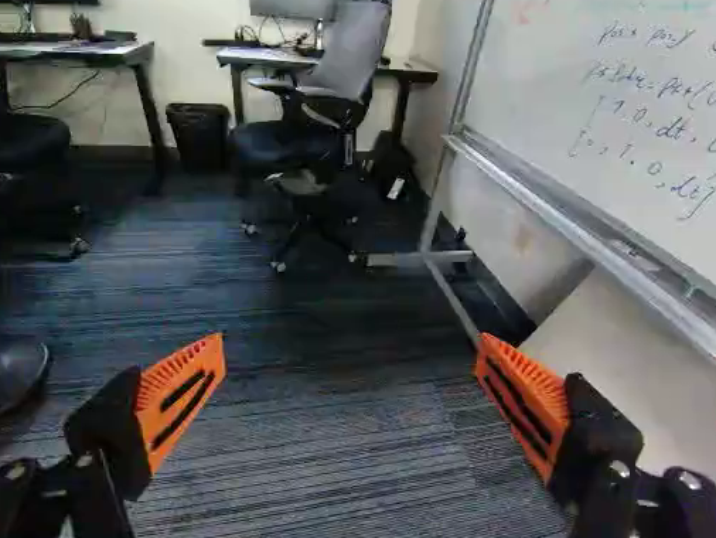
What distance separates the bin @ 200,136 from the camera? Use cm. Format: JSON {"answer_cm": 222.3}
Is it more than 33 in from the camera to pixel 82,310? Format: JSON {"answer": true}
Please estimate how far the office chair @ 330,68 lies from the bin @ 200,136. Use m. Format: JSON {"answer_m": 1.265}
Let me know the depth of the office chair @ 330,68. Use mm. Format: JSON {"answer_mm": 1396}
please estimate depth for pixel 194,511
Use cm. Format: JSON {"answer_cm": 84.4}
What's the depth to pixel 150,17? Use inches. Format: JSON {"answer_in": 75.5}
